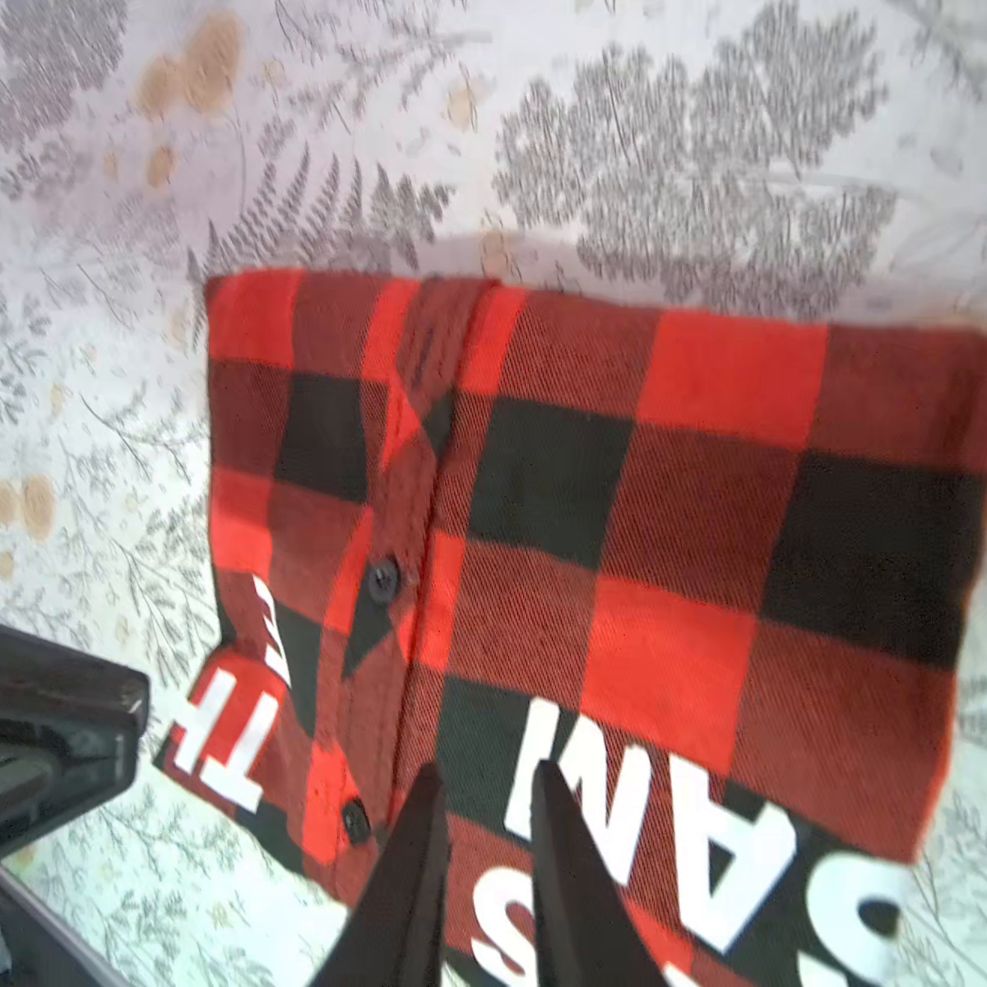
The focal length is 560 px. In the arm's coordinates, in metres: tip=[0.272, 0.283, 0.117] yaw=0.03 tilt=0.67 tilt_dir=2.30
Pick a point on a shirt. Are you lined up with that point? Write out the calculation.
Shirt: at (599, 536)
Where the gripper would land, going straight down: (587, 686)
Gap right in the image ~ 0.003 m
Gap up in the image ~ 0.038 m
Image right, in the arm's axes = (cos(yaw), sin(yaw)) = (cos(0.03), sin(0.03)) = (1.000, 0.030)
Image up, in the arm's axes = (-sin(yaw), cos(yaw)) = (-0.030, 1.000)
Move = gap right * image right + gap up * image up = 0.003 * (1.000, 0.030) + 0.038 * (-0.030, 1.000) = (0.002, 0.038) m
Goal = tip + move = (0.272, 0.283) + (0.002, 0.038) = (0.274, 0.321) m
Length of the move = sqrt(0.002**2 + 0.038**2) = 0.038 m
Lined up (within 0.02 m)? 0.038 >= 0.02, so no
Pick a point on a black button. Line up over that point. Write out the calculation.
Black button: at (358, 827)
Where the gripper would land, going straight down: (587, 686)
Gap right in the image ~ -0.073 m
Gap up in the image ~ -0.050 m
Image right, in the arm's axes = (cos(yaw), sin(yaw)) = (cos(0.03), sin(0.03)) = (1.000, 0.030)
Image up, in the arm's axes = (-sin(yaw), cos(yaw)) = (-0.030, 1.000)
Move = gap right * image right + gap up * image up = -0.073 * (1.000, 0.030) + (-0.050) * (-0.030, 1.000) = (-0.071, -0.052) m
Goal = tip + move = (0.272, 0.283) + (-0.071, -0.052) = (0.201, 0.231) m
Length of the move = sqrt((-0.071)**2 + (-0.052)**2) = 0.088 m
Already lined up (within 0.02 m)? 0.088 >= 0.02, so no
